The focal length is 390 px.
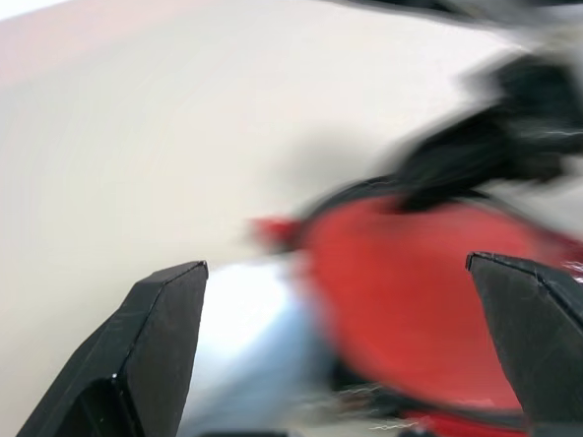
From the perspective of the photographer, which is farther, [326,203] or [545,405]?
[326,203]

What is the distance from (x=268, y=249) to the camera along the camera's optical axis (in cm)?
23.7

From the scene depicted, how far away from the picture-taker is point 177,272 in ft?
0.30

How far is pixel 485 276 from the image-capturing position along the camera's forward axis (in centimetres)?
9.7

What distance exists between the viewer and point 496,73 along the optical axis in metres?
0.18

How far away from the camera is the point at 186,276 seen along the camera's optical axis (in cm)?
9.1

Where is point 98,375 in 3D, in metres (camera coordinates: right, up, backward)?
(-0.030, -0.025, -0.060)

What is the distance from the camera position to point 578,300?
69 millimetres

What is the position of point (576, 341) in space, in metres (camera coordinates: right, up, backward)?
(0.049, -0.021, -0.064)

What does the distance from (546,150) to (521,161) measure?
0.036ft

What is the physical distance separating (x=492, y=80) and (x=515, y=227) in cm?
9.6

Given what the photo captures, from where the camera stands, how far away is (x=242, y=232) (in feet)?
0.80

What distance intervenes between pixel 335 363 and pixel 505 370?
109 mm

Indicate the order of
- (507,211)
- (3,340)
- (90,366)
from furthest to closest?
(507,211), (3,340), (90,366)

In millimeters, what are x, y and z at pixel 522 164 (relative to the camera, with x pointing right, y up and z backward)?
(110, 26, -180)

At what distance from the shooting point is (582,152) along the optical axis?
0.17 metres

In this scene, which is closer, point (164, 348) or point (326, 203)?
point (164, 348)

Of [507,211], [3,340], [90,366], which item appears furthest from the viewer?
[507,211]

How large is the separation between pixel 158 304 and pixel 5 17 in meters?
0.51

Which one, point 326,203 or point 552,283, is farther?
point 326,203

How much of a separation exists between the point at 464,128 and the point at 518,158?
3.1 centimetres

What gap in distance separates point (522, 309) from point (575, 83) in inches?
5.10

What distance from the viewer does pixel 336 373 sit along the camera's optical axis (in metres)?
0.18
